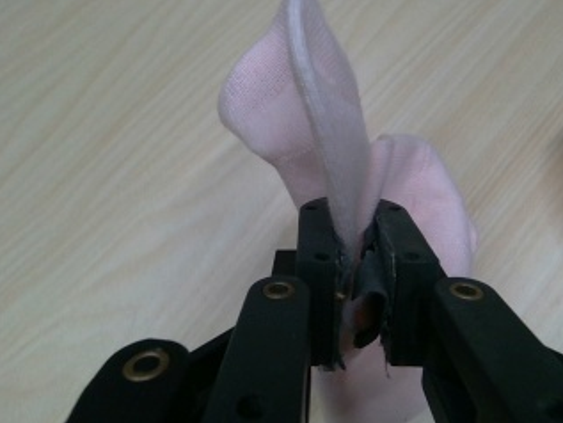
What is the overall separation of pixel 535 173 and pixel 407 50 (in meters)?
0.096

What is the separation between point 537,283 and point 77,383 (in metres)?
0.201

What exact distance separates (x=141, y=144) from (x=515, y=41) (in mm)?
213

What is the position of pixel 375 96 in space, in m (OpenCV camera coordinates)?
(0.051, -0.061, 0.202)

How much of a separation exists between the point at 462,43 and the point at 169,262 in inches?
7.68

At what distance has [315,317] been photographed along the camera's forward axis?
8.0cm

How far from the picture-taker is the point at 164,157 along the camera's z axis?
0.207 meters

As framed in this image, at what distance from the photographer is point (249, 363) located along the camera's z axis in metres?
0.056

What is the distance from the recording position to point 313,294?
0.261 ft

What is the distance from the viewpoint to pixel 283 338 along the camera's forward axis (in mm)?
60

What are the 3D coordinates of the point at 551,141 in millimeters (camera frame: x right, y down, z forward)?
(133, -35, 177)

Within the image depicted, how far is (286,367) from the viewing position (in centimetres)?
5.5

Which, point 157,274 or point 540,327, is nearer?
point 540,327

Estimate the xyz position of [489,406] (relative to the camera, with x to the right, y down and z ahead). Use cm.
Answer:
(2.8, 2.6, 4.9)

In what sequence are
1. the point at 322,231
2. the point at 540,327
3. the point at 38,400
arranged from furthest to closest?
1. the point at 38,400
2. the point at 540,327
3. the point at 322,231

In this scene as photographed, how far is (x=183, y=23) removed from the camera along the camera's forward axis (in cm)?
24.1

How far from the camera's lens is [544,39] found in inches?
7.84

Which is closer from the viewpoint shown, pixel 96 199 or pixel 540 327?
pixel 540 327

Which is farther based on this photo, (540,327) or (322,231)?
(540,327)

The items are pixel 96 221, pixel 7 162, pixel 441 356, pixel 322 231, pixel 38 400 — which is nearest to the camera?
pixel 441 356

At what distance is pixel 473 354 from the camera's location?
5.4 centimetres

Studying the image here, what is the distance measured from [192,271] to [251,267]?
27 mm

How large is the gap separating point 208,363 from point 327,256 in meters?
0.031
